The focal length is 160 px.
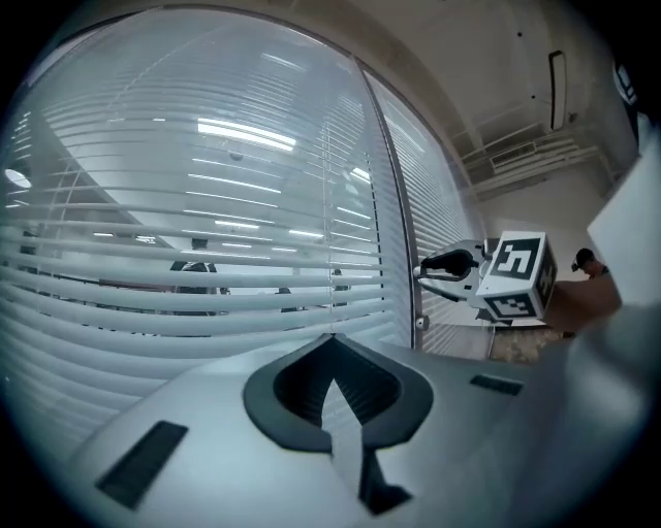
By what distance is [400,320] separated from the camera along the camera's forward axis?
0.259 metres

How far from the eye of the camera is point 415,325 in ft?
0.839

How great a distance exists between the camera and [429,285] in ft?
0.751

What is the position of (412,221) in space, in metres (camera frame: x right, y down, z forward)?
(0.173, -0.088, 0.304)

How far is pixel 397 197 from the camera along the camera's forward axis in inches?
11.80

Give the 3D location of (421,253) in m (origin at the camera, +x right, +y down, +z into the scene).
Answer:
(0.200, -0.021, 0.317)

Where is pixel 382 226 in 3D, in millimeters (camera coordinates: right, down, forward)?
(95, -67, 277)

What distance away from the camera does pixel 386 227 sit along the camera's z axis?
0.280 m

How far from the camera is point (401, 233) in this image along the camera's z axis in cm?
28.6

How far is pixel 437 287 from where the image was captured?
0.699ft

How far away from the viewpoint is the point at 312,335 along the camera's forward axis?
173 millimetres

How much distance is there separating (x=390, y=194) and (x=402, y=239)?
9.9 cm

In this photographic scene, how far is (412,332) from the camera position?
0.838 ft
